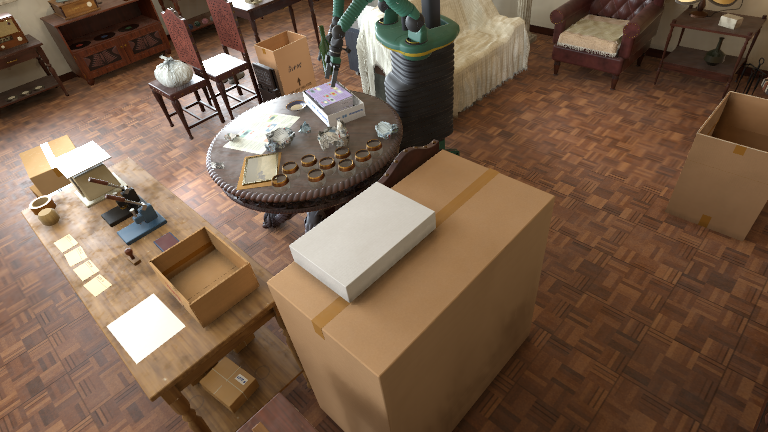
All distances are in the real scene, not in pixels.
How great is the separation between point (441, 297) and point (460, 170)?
68.2 centimetres

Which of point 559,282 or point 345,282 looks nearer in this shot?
point 345,282

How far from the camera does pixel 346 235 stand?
1.63m

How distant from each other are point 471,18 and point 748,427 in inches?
148.51

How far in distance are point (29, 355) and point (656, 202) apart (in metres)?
4.01

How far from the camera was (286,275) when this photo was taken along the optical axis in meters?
1.64

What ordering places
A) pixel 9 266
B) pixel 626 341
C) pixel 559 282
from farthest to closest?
1. pixel 9 266
2. pixel 559 282
3. pixel 626 341

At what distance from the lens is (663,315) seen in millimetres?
2445

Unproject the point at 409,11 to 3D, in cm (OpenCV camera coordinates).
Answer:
(13.8, -110.4, 248.7)

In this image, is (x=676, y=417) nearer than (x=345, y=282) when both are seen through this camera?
No

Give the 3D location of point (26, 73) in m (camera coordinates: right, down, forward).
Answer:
(-4.196, -1.673, 5.406)

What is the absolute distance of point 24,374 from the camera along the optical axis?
8.500 feet

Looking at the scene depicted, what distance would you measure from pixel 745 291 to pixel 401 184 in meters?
2.04

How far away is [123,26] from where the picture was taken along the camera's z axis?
571.2 centimetres

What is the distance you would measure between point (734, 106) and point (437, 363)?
8.809 ft

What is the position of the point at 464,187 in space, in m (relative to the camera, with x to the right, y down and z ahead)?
(0.331, -0.117, 1.892)

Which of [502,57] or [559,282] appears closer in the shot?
[559,282]

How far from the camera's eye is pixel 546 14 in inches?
200.99

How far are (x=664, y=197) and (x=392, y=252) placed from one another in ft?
7.93

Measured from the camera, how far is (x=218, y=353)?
174.6cm

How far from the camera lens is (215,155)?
8.675 feet

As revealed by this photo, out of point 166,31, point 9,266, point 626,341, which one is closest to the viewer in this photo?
point 626,341

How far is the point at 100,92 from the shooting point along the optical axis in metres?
5.34
